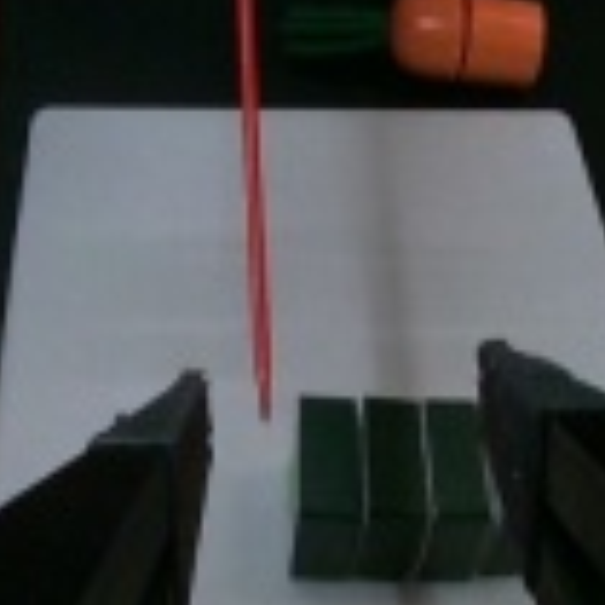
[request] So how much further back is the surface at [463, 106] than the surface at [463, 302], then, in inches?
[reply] by 2.4 inches
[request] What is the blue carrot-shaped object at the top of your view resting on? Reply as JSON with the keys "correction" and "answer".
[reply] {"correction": "The carrot-shaped object is orange with a green top, not blue.", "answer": "It is resting on a dark surface beyond the white board."}
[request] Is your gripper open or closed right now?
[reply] It is open, with a wide gap between the two fingers.
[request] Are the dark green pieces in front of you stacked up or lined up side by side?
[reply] They are lined up side by side in a row.
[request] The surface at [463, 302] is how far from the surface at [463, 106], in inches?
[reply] Just about 3.7 inches.
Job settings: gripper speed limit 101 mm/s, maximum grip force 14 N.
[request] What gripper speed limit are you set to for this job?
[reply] 101 mm/s
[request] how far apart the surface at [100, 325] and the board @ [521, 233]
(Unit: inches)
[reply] Somewhere around 7.3 inches.
